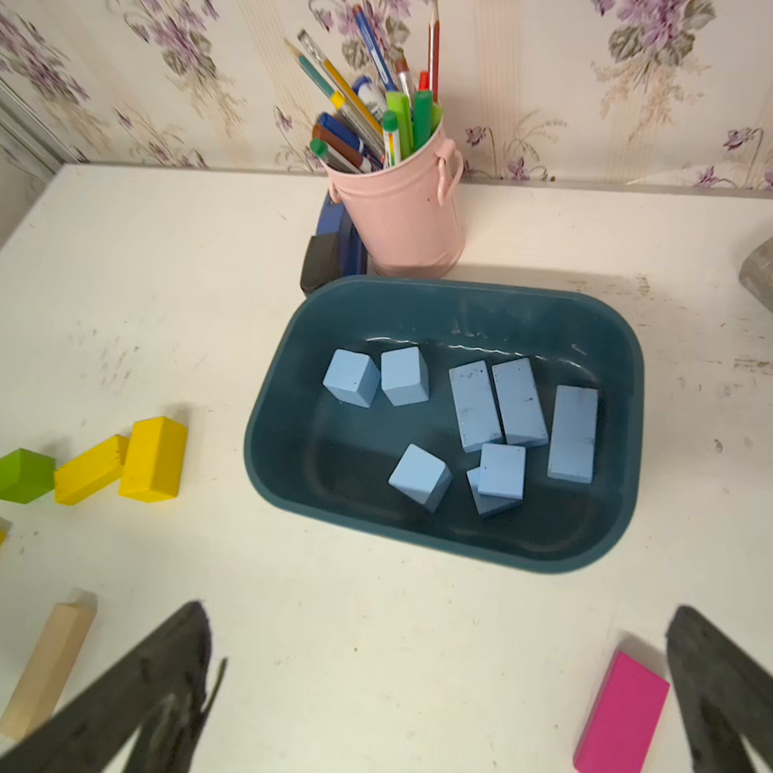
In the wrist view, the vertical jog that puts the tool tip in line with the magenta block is 161 mm down.
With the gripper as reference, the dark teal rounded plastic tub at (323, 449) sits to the left.
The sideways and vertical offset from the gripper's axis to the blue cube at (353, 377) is 67 mm to the left and 55 mm down.
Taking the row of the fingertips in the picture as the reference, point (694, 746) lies below it.
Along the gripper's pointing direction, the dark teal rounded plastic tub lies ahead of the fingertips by 222 mm.
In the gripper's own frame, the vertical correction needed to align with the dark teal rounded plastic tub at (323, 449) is 108 mm down.
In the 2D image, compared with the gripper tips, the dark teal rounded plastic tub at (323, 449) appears higher.
